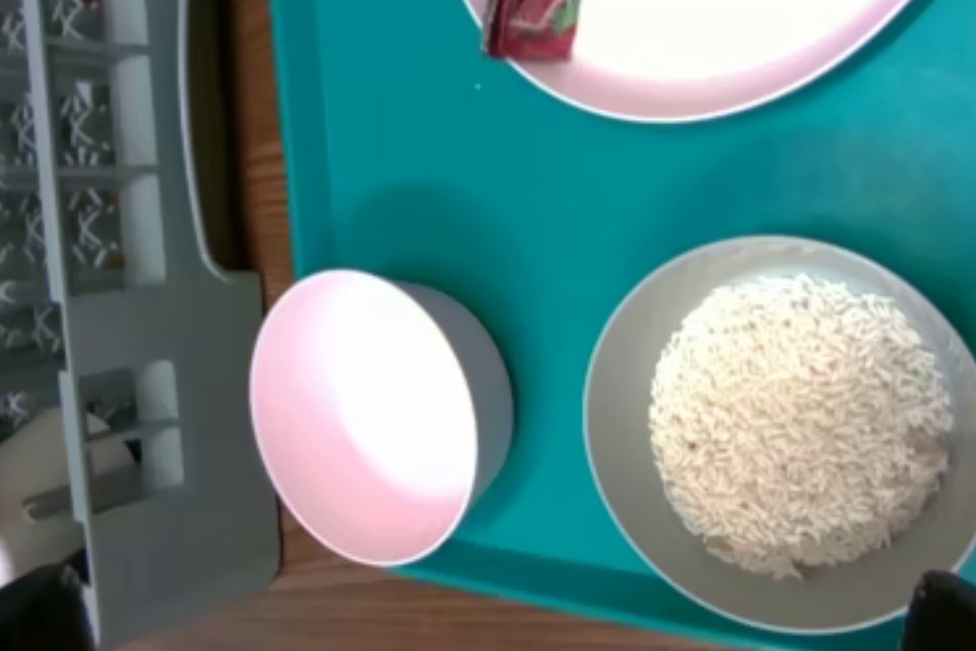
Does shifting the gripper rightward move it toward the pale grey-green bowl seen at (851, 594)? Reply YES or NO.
YES

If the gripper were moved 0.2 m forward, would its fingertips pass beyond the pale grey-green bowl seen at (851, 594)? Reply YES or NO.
YES

